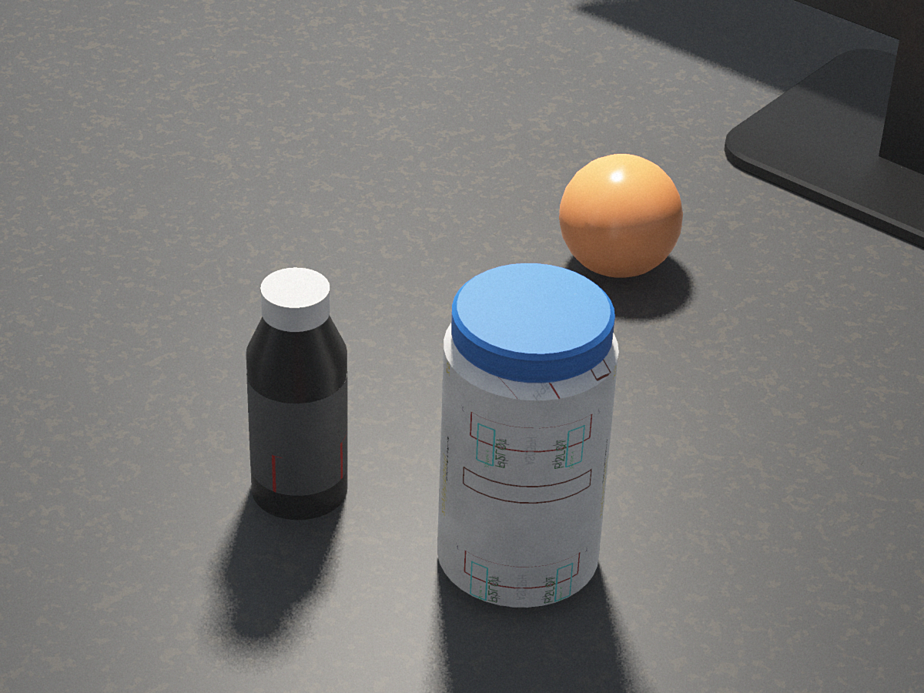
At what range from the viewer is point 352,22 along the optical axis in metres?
1.334

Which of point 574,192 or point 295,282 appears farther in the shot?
point 574,192

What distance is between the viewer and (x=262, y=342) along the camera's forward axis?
35.61 inches

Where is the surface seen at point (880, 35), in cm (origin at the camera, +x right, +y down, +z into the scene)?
(27.2, -20.2, 134.1)

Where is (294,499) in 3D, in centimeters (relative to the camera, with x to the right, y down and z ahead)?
(-7.7, 7.0, 94.4)

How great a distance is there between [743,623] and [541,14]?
22.18 inches

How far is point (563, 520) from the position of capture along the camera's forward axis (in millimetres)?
876

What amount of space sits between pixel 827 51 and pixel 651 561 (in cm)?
50.3

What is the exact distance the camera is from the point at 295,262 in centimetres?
111.6

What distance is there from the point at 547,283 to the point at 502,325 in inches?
1.41

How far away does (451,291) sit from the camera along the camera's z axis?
109.9 centimetres

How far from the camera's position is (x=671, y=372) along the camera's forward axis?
104.9cm

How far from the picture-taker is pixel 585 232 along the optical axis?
1.079 metres

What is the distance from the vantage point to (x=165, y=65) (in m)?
1.282

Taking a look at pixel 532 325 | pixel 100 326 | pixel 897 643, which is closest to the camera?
pixel 532 325

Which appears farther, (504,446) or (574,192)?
(574,192)

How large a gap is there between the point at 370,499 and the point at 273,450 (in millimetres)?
60
